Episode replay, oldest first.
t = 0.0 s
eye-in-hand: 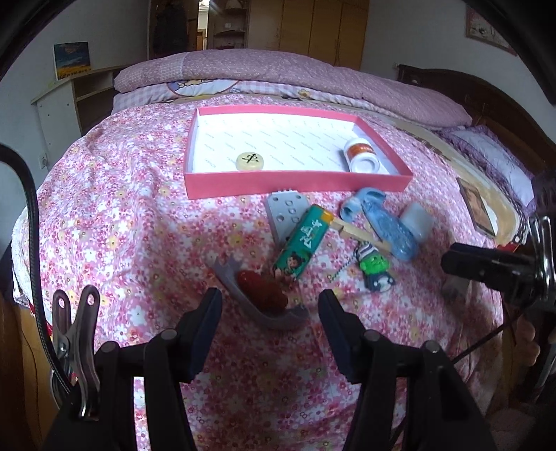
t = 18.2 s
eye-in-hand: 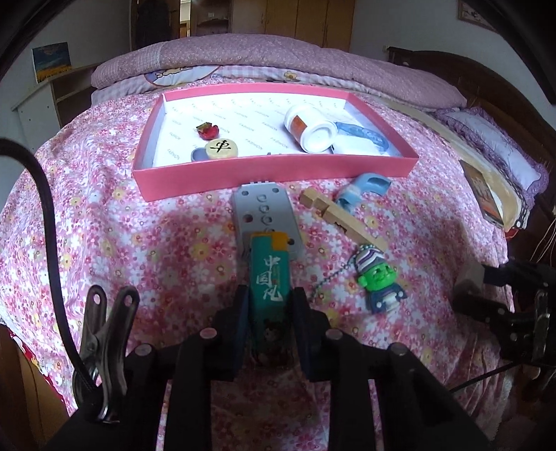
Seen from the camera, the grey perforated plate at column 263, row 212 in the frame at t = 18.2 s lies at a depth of 6.0 inches.
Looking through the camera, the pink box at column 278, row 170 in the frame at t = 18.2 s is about 6.5 inches away.
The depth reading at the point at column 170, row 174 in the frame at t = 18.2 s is 5.3 inches.
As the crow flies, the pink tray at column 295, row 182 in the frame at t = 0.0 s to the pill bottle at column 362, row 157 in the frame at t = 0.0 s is 3.8 inches.
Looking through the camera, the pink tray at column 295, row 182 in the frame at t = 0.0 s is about 8.4 inches away.
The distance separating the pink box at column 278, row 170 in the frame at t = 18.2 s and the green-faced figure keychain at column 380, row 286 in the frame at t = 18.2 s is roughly 4.4 inches.
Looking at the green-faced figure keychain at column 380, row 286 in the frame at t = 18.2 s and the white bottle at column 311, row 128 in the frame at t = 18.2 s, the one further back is the white bottle.
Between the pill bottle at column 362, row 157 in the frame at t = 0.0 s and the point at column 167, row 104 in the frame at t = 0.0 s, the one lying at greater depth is the point at column 167, row 104 in the frame at t = 0.0 s.
